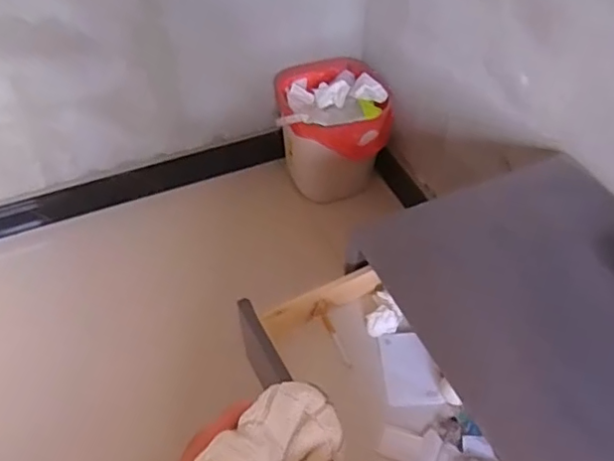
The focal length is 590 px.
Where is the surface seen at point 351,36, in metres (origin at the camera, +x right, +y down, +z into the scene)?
(0.103, -0.454, 1.375)

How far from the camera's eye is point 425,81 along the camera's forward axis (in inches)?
48.59

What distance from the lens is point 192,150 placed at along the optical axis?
140.6cm

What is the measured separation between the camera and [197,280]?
60.97 inches

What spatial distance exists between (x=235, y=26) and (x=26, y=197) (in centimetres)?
61.4

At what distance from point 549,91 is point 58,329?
4.414 feet

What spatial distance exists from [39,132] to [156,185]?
0.303 m

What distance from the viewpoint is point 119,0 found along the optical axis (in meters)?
1.110

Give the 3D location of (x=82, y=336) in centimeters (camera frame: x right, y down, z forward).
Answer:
(-61.4, 29.0, 161.3)

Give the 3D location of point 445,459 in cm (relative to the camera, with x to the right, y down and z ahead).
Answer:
(16.7, 27.7, 71.1)

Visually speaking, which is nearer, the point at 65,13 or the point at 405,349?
the point at 405,349

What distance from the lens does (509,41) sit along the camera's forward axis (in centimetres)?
95.8

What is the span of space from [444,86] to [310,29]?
0.349 meters

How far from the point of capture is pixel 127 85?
4.060 ft

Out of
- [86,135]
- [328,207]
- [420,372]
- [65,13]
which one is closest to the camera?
[420,372]

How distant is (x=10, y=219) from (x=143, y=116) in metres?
0.404

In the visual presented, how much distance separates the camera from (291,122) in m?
1.279

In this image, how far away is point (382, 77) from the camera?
1.365m

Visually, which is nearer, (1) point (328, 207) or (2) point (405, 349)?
(2) point (405, 349)

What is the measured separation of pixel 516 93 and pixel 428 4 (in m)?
0.277

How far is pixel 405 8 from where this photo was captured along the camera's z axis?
120.4 cm

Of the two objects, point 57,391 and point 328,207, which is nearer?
point 328,207

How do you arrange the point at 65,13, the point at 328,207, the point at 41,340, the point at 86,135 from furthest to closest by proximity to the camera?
the point at 41,340
the point at 328,207
the point at 86,135
the point at 65,13
